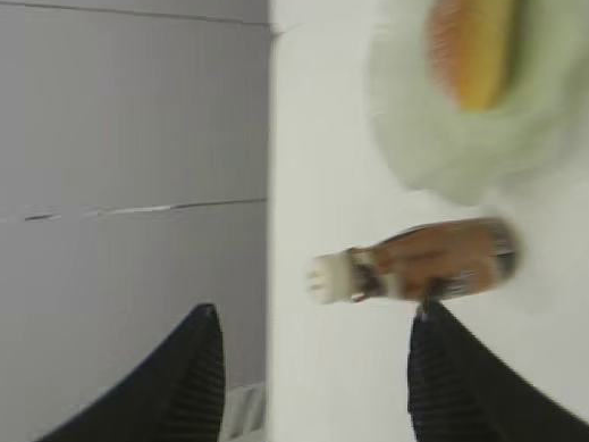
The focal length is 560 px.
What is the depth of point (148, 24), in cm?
111.8
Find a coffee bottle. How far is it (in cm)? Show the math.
Pixel: (429, 269)
Endpoints: (308, 280), (518, 250)
Span in the image = √((518 - 308)² + (280 - 250)²) = 212 px
Actual span ≈ 16.2 cm
Distance from the camera = focal length × actual span / span in the image = 560 × 16.2 / 212 = 42.8 cm
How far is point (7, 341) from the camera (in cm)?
109.4
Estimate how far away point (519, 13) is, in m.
0.389
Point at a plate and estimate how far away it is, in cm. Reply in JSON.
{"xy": [486, 121], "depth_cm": 43.5}
